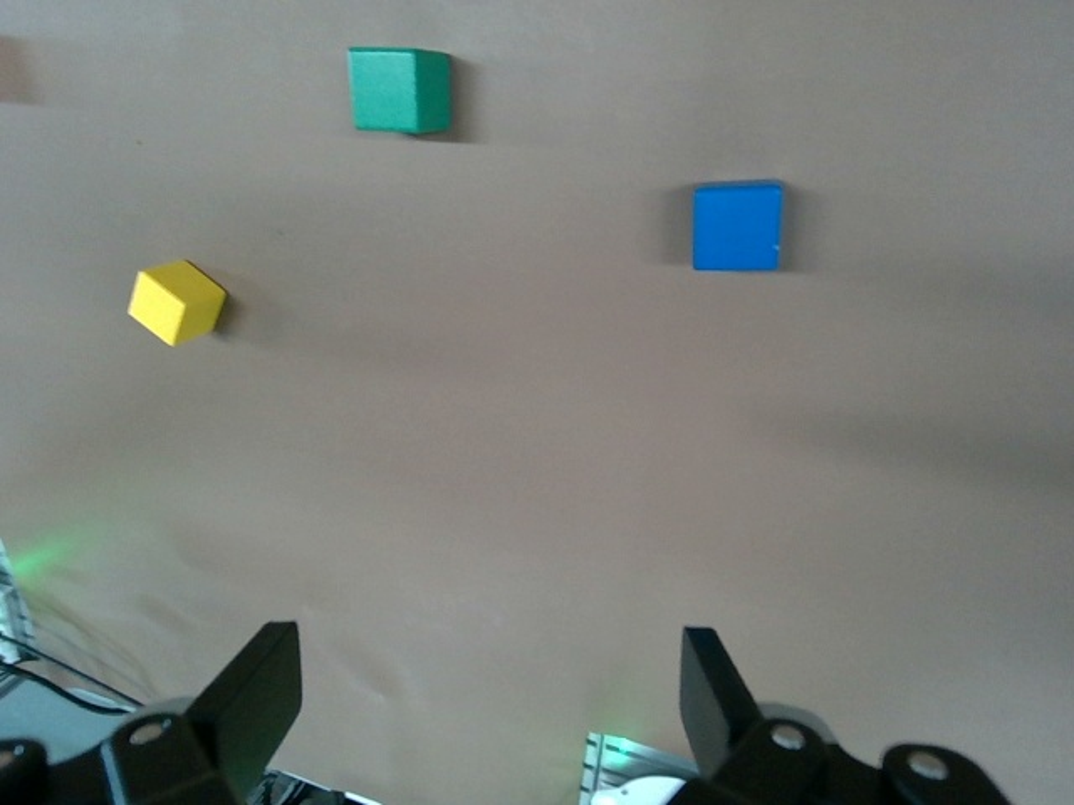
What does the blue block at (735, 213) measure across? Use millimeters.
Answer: 50 millimeters
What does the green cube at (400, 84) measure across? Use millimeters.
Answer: 67 millimeters
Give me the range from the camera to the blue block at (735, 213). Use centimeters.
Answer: 39.2 centimeters
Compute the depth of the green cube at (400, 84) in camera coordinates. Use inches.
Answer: 16.3 inches
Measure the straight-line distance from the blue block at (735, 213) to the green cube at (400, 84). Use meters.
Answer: 0.228 meters
